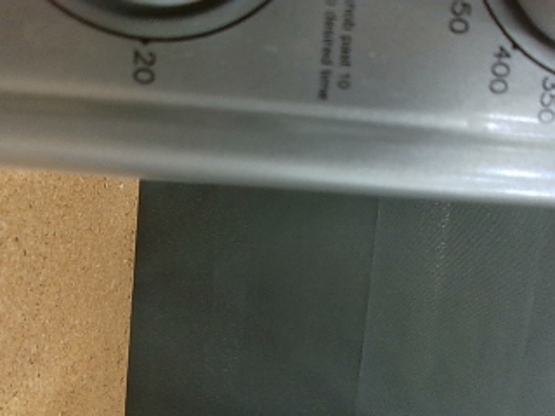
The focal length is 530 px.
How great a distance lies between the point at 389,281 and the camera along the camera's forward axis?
0.419 m

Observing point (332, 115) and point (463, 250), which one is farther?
point (463, 250)

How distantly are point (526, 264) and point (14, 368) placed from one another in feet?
1.154

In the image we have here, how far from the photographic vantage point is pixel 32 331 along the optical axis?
0.281 meters

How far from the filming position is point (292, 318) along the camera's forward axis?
430 millimetres

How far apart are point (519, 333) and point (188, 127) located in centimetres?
41.1

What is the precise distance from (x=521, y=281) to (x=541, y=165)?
1.218ft

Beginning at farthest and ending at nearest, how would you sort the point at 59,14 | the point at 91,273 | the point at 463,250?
the point at 463,250
the point at 91,273
the point at 59,14

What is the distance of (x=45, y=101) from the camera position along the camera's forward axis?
0.068m

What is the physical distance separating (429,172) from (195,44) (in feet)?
0.117

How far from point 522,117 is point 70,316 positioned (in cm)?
31.2

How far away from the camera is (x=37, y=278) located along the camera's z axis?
0.280 metres

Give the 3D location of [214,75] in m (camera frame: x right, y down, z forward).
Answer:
(-0.009, -0.017, 0.069)

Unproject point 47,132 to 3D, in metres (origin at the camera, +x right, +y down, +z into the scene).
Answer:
(-0.031, -0.009, 0.069)

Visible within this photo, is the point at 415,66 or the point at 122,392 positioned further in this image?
the point at 122,392

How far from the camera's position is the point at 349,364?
0.430m

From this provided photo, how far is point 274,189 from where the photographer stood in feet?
1.374

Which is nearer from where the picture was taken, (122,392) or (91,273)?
(91,273)

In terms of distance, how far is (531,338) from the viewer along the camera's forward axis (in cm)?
41.5

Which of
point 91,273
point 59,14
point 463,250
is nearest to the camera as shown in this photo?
point 59,14

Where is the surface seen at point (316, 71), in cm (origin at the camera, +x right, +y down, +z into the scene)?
(0.4, -1.8, 7.0)

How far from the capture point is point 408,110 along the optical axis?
0.071 m

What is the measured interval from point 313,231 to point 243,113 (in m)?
0.353
